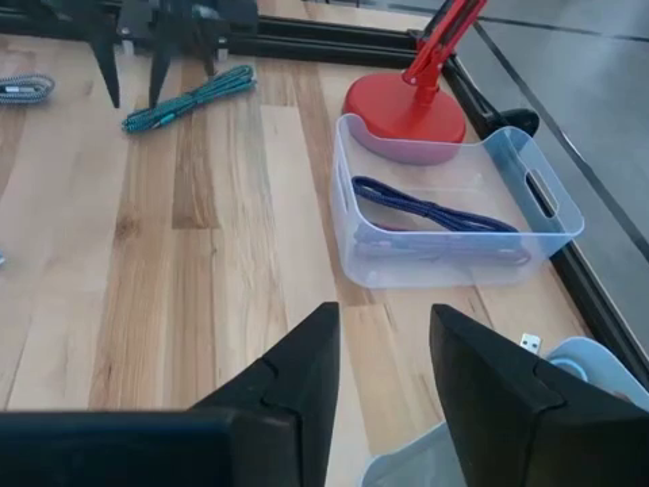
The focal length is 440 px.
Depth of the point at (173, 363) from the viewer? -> around 29.8 centimetres
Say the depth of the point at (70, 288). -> around 31.9 centimetres
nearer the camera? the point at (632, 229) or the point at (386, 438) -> the point at (386, 438)
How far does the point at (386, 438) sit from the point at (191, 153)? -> around 30.7 centimetres
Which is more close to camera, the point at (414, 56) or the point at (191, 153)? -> the point at (191, 153)
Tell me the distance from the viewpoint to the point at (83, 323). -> around 30.5 centimetres
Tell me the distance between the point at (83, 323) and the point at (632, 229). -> around 221.0 centimetres
